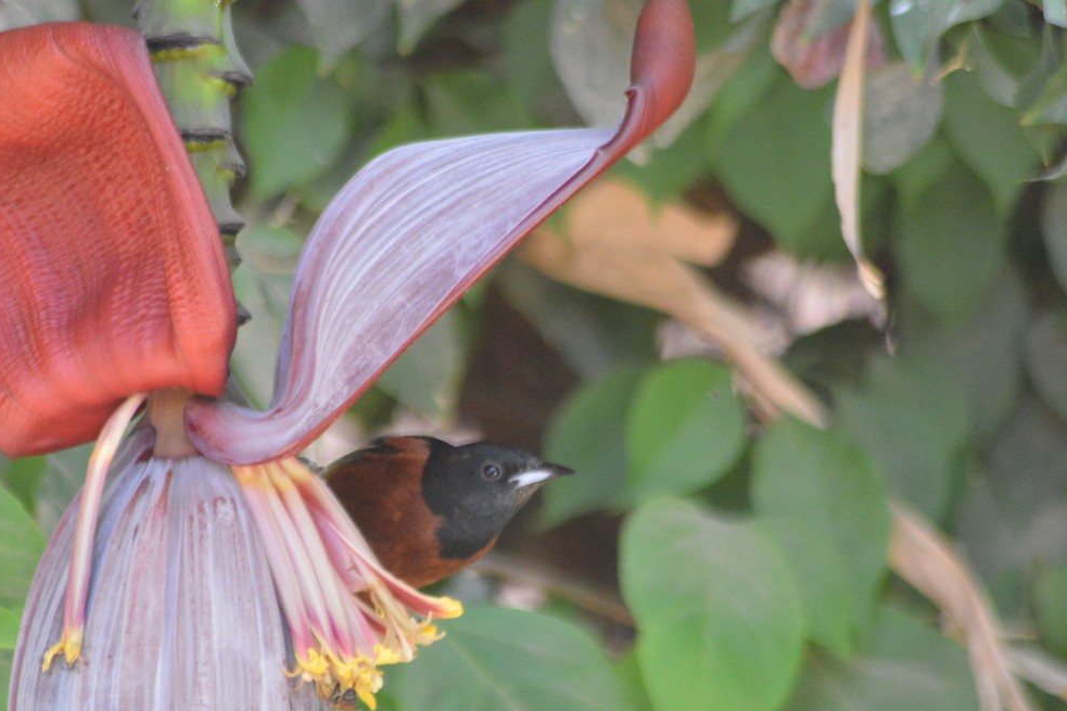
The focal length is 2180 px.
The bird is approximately 4.0 cm in width.
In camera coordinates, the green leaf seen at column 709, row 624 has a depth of 62.0 cm.
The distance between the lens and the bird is 60.6 cm.
